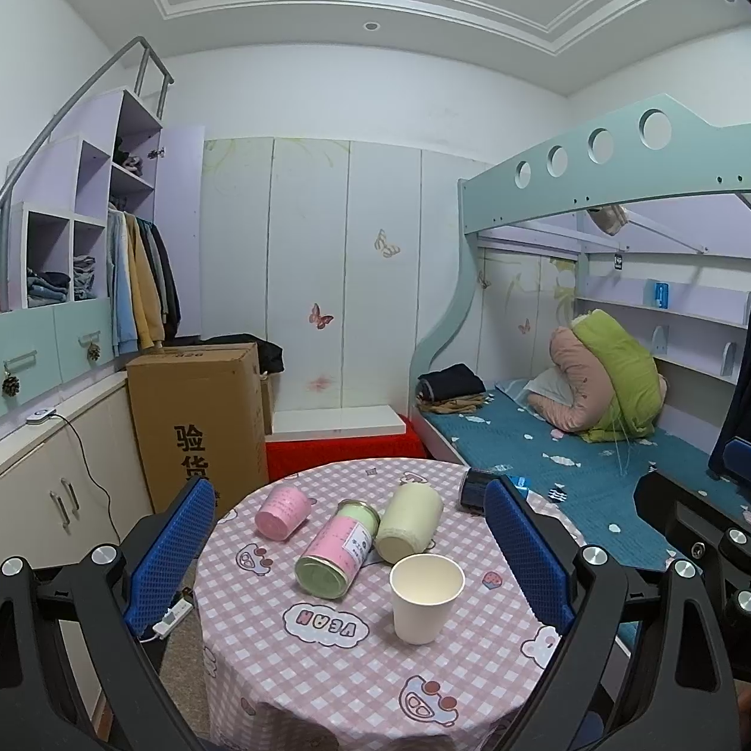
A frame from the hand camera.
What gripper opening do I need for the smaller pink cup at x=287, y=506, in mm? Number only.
62

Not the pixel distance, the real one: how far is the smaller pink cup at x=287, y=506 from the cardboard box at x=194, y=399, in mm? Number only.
793

